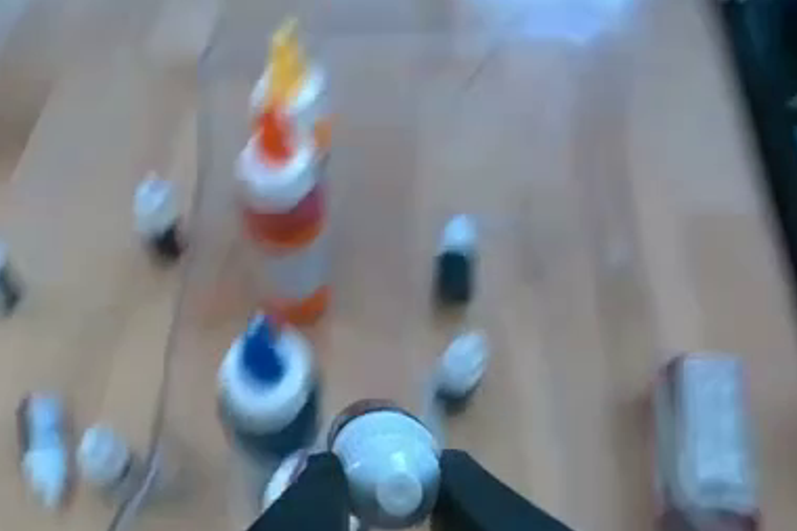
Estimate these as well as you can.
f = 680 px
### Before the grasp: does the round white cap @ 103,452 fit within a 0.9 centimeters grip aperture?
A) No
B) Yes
A)

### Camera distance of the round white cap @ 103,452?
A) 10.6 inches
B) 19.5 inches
A)

